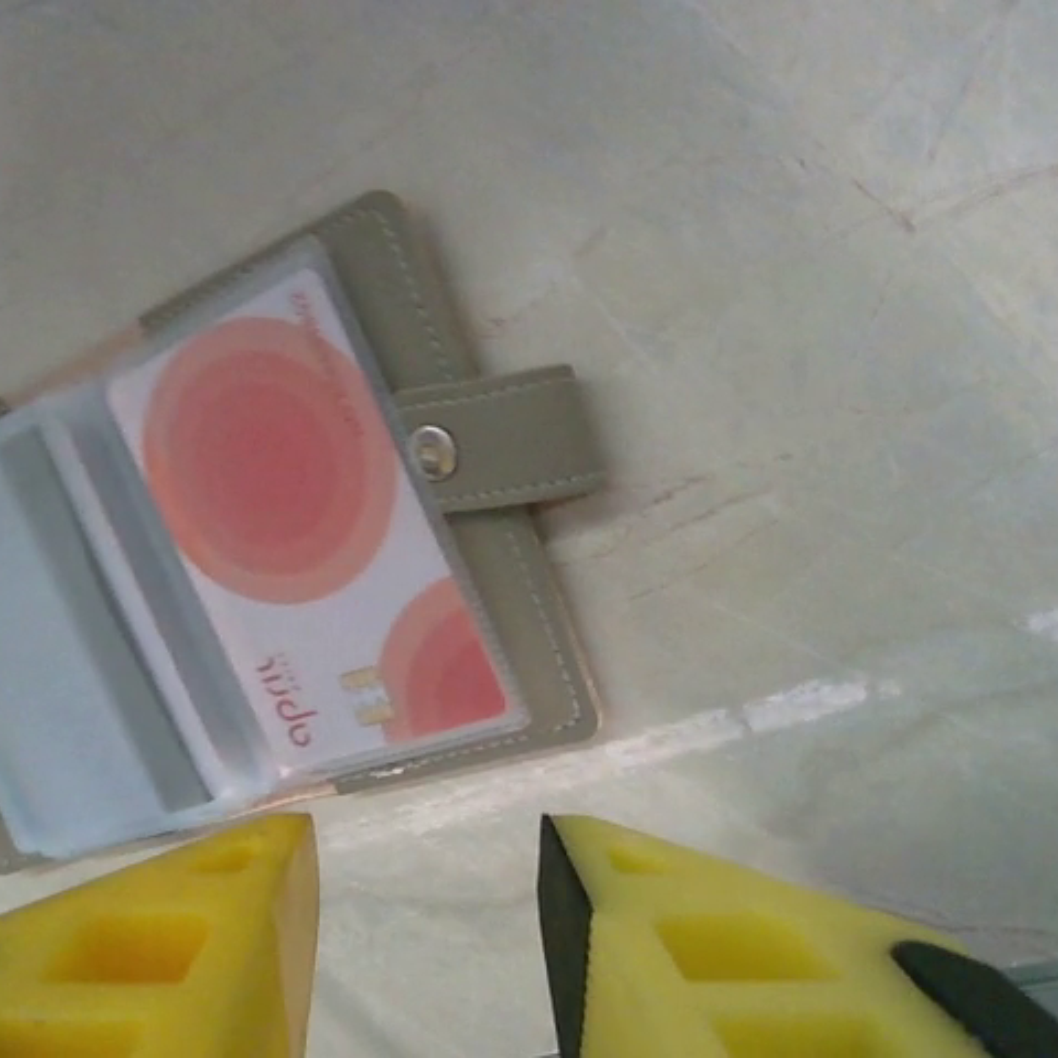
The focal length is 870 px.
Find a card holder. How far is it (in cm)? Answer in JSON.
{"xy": [497, 446], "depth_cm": 14.2}
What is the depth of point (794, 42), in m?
0.129
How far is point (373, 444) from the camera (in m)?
0.151
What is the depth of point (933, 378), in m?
0.132
